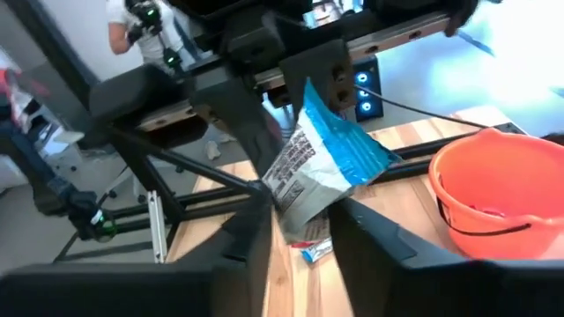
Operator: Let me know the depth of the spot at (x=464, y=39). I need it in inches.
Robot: 117.2 in
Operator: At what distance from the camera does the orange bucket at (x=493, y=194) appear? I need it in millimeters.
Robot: 443 mm
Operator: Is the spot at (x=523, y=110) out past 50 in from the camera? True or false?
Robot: true
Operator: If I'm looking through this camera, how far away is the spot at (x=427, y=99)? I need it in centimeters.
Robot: 231.1 cm
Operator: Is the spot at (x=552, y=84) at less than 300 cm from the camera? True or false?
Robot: true
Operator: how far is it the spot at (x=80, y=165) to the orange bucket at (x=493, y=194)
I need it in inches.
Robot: 154.7 in
